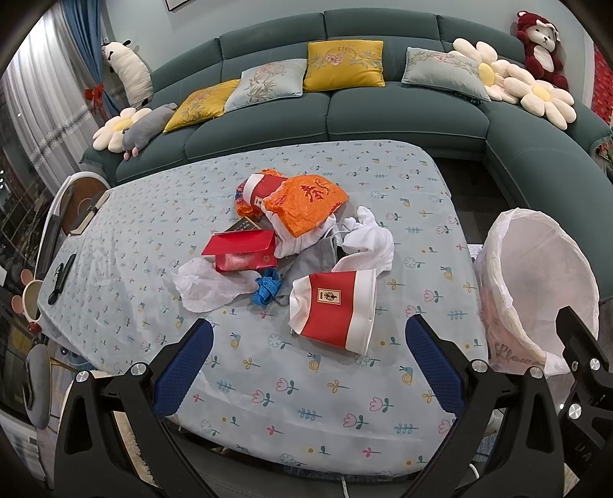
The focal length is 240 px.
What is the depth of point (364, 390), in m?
0.197
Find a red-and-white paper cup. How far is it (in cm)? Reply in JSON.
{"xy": [335, 308], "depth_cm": 22.4}
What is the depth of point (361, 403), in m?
0.189
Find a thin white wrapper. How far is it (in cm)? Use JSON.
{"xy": [208, 285], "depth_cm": 28.8}
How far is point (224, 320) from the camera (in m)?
0.274
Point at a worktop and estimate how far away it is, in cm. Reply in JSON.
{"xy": [153, 214], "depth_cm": 47.9}
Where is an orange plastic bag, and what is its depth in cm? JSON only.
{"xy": [306, 202], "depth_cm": 27.8}
